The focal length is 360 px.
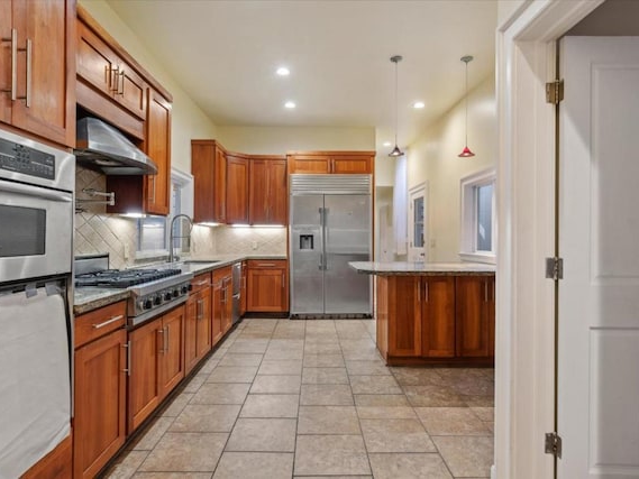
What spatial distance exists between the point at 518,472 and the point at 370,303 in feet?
12.5

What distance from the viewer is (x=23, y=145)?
4.03 feet

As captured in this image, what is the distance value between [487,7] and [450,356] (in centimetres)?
301

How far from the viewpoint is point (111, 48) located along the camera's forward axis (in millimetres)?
2245

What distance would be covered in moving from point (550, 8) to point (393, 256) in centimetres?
800

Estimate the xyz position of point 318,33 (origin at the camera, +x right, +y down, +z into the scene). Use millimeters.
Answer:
(-11, -1863, 3265)

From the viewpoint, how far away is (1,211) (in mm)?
1141

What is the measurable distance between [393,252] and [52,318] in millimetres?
8203

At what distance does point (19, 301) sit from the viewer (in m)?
1.21

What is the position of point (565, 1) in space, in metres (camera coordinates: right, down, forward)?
(0.87, -0.84, 1.29)

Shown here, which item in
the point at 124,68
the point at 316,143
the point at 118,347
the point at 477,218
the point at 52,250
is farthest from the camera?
the point at 316,143

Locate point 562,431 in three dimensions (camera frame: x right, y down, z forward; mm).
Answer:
(1016, 804, 1526)

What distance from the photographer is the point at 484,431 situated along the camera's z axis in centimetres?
227

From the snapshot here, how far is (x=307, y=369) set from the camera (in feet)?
10.9

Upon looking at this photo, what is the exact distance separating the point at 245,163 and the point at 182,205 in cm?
128

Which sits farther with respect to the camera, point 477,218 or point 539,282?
point 477,218

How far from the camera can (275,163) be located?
18.3 ft

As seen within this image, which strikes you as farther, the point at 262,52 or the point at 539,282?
the point at 262,52

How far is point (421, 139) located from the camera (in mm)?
6585

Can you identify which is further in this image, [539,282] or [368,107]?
[368,107]

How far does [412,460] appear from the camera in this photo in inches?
77.6

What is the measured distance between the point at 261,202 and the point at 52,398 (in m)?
4.41

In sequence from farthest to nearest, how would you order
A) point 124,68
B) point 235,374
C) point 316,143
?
point 316,143 > point 235,374 > point 124,68
